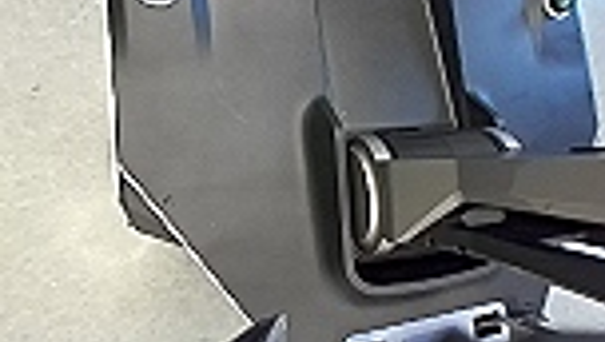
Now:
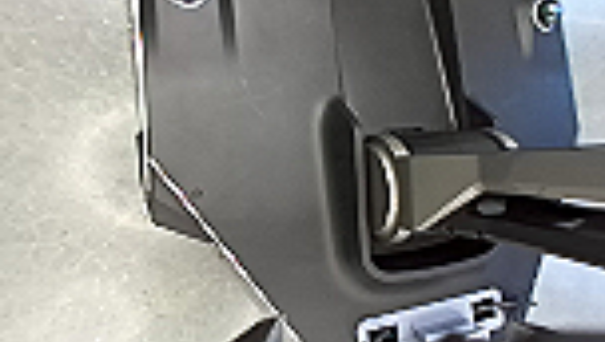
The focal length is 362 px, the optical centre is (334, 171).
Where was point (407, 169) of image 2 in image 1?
[388, 174]
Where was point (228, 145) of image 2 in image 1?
[203, 149]
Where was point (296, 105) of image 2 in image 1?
[276, 105]
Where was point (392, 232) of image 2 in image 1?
[375, 243]
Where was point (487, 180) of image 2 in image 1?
[467, 190]
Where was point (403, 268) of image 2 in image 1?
[392, 280]
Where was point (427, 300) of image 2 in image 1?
[421, 315]
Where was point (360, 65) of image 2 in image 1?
[349, 62]
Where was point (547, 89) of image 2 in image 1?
[560, 83]
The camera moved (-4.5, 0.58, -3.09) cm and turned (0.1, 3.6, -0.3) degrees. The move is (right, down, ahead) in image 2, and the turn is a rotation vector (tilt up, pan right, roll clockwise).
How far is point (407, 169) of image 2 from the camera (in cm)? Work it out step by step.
In image 1: (388, 174)
Lens distortion: small
Corrected for the turn = (388, 174) rotated by (-0.1, -3.6, 0.3) degrees = (365, 175)
Disparity in x = 365 - 407 = -42 px
Pixels from centre = 365 - 334 = 31 px
Depth = (focal length · move right - pixels from centre · move ahead) / disparity = (362 · (-4.5) - 31 · (-3.09)) / (-42) = (-1629 - (-95.79)) / (-42) = -1533.21 / (-42) = 36.5 cm
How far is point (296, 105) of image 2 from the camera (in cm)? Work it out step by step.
In image 1: (276, 105)
Lens distortion: small
Corrected for the turn = (276, 105) rotated by (-0.1, -3.6, 0.3) degrees = (253, 104)
Disparity in x = 253 - 296 = -43 px
Pixels from centre = 253 - 334 = -81 px
Depth = (focal length · move right - pixels from centre · move ahead) / disparity = (362 · (-4.5) - (-81) · (-3.09)) / (-43) = (-1629 - 250.29) / (-43) = -1879.29 / (-43) = 43.7 cm
